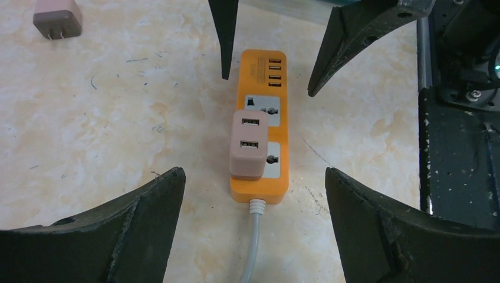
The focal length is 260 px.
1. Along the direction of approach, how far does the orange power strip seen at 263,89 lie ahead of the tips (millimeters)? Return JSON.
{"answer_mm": 120}
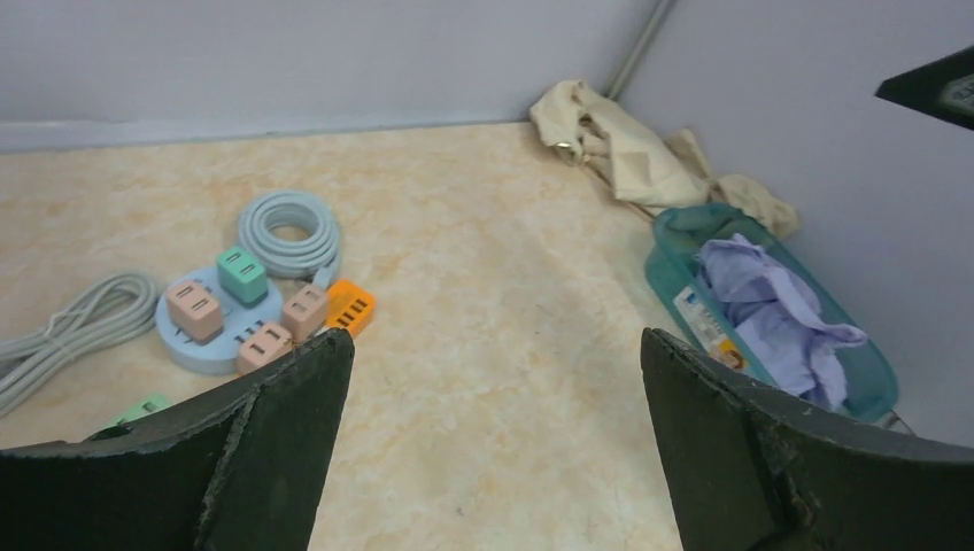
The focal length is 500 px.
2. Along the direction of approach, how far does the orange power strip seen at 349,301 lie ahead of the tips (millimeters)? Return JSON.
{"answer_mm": 231}
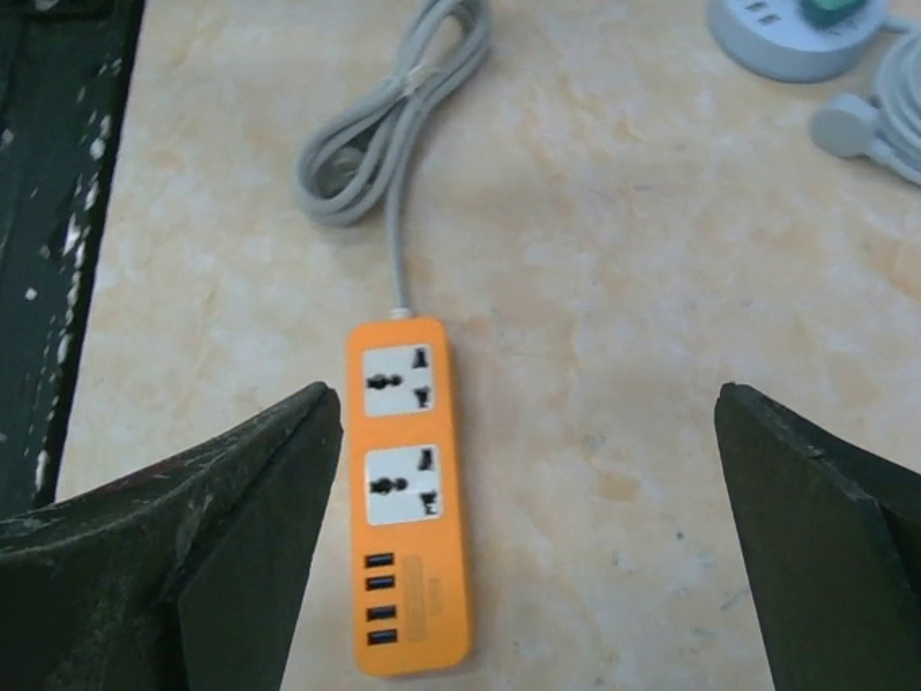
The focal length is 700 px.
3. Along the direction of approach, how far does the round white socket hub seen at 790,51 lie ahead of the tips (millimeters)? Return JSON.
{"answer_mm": 313}
